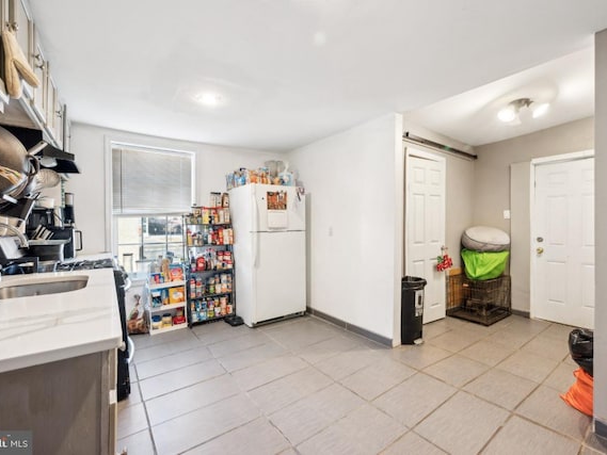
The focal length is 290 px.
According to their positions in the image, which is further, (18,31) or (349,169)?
(349,169)

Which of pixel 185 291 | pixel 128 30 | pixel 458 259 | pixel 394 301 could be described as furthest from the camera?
pixel 458 259

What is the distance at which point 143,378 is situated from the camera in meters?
2.30

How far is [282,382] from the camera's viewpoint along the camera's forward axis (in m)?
2.25

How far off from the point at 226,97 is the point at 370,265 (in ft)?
7.06

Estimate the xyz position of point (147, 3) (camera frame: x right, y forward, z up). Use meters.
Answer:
(-0.76, 1.39, 1.10)

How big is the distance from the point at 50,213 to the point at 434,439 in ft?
10.1

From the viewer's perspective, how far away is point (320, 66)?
1972 millimetres

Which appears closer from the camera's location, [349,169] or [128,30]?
[128,30]

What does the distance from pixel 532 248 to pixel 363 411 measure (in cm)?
331

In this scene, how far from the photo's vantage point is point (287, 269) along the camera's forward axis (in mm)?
3660

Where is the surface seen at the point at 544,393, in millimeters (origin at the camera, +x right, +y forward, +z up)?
(1751, 2103, -1209)

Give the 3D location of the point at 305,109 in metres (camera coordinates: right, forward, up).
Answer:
(0.02, 2.71, 1.12)

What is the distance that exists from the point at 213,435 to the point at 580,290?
165 inches

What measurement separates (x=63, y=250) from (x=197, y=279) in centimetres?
154

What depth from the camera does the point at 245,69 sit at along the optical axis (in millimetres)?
2002

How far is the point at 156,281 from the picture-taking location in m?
3.30

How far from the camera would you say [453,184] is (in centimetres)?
404

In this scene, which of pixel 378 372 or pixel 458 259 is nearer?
pixel 378 372

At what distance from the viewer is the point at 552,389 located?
84.9 inches

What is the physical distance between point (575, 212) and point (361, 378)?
331 centimetres

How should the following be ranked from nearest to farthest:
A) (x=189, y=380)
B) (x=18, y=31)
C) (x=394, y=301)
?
(x=18, y=31) → (x=189, y=380) → (x=394, y=301)

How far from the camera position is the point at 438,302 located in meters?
3.72
